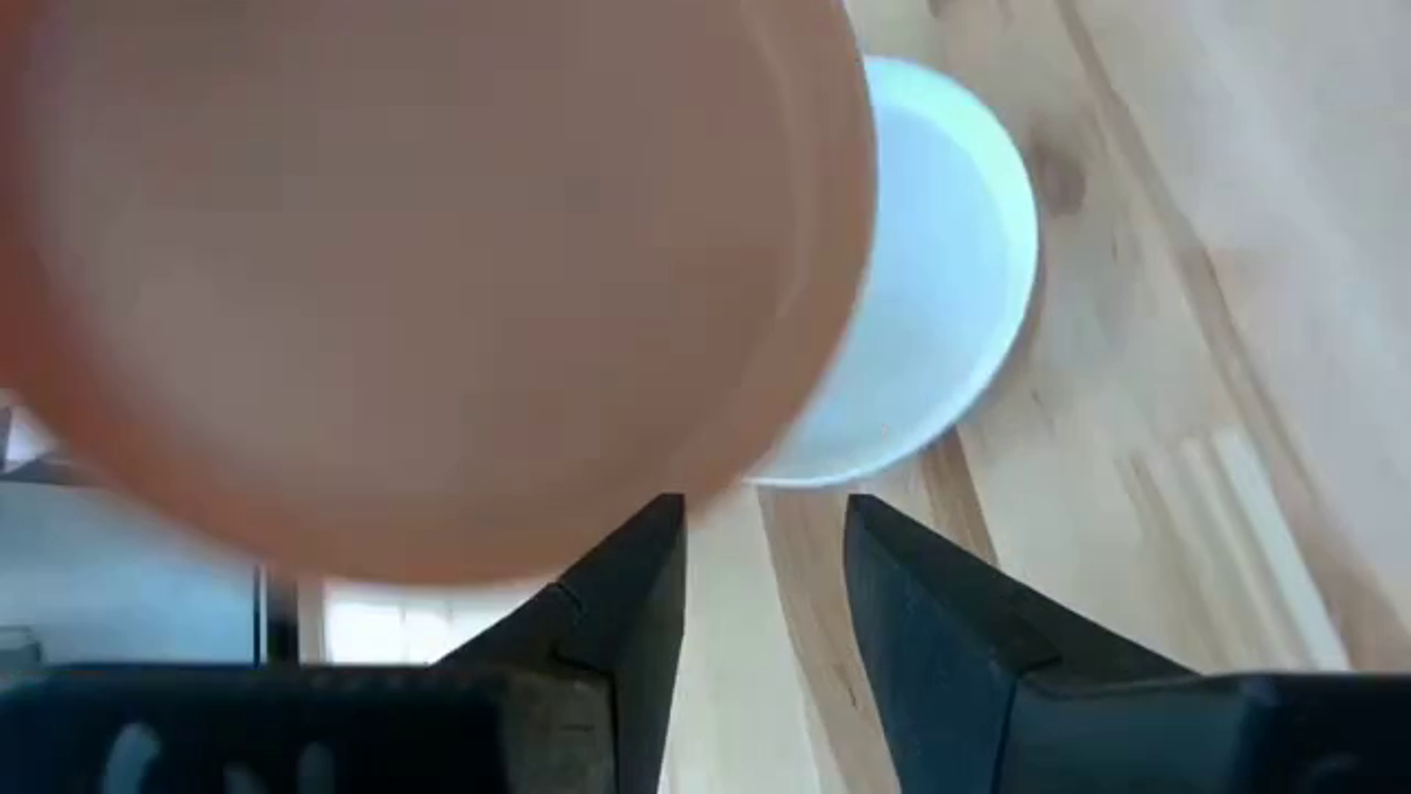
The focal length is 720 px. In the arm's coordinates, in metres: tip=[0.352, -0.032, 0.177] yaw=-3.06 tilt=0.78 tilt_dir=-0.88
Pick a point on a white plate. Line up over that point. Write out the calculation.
White plate: at (942, 305)
Spot straight below the gripper: (985, 569)
Error right in the image ≈ -0.005 m
Error up in the image ≈ 0.105 m
Image right, in the arm's axes = (cos(yaw), sin(yaw)) = (cos(-3.06), sin(-3.06)) = (-0.997, -0.082)
Image up, in the arm's axes = (-sin(yaw), cos(yaw)) = (0.082, -0.997)
Move = error right × image right + error up × image up = -0.005 × (-0.997, -0.082) + 0.105 × (0.082, -0.997) = (0.014, -0.104) m
New position = tip + move = (0.352, -0.032) + (0.014, -0.104) = (0.366, -0.136) m
Distance to move = √(0.014² + (-0.104)²) = 0.105 m
Lined up before moving (within 0.02 m)? 0.105 ≥ 0.02, so no
